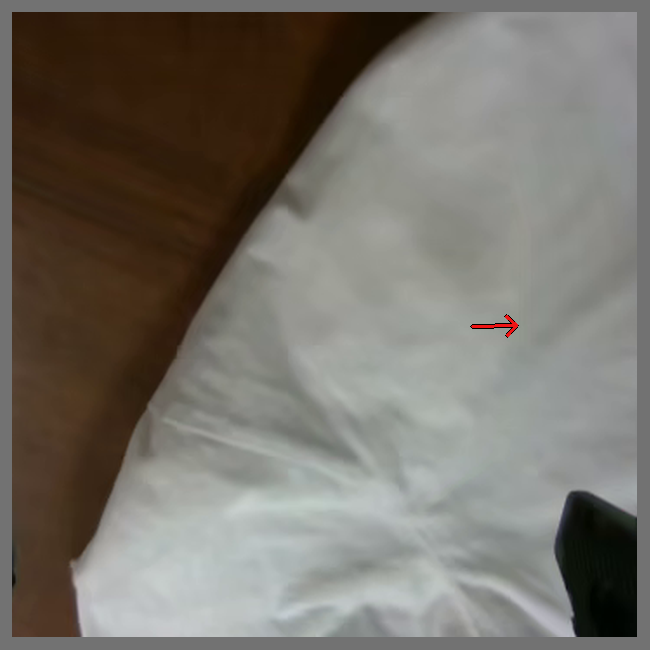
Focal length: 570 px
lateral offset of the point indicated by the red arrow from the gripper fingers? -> Seen from the wrist camera, the point indicated by the red arrow is offset from the fingertips by 8 cm to the right.
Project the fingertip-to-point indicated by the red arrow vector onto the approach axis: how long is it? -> The axial distance from the jaws to the point indicated by the red arrow is 11 cm.
